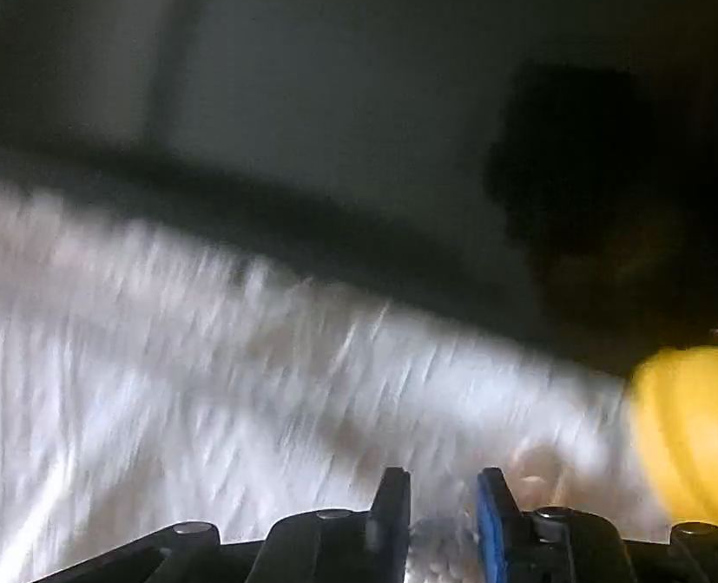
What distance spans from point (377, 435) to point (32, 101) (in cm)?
26.1

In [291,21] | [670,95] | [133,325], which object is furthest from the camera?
[133,325]

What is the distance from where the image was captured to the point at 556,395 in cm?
35.3

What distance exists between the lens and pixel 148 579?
0.251 feet

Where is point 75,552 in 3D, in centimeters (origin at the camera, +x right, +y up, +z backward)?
(-10.4, -9.1, -20.4)

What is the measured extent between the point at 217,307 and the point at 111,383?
0.085m

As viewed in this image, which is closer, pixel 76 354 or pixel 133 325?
pixel 76 354

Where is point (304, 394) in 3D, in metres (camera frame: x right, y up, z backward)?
(-0.026, -0.048, -0.305)

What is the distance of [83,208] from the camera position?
13.46 inches

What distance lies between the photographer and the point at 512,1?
25.1cm

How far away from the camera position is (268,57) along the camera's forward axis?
28.6cm

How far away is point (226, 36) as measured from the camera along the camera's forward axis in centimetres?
28.7

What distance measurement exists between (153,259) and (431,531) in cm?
21.0

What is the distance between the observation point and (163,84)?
303 millimetres

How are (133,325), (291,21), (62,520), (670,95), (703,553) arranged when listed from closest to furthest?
(703,553)
(62,520)
(670,95)
(291,21)
(133,325)

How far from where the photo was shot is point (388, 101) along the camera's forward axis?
0.280 m

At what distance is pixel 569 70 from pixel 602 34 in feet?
0.072

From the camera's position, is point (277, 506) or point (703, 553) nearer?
point (703, 553)

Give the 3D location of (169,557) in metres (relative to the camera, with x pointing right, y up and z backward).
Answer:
(-0.027, -0.036, -0.082)

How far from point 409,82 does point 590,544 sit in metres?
0.229

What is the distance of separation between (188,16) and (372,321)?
191 millimetres

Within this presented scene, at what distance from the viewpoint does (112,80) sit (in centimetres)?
30.8

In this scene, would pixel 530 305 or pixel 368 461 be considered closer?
pixel 368 461
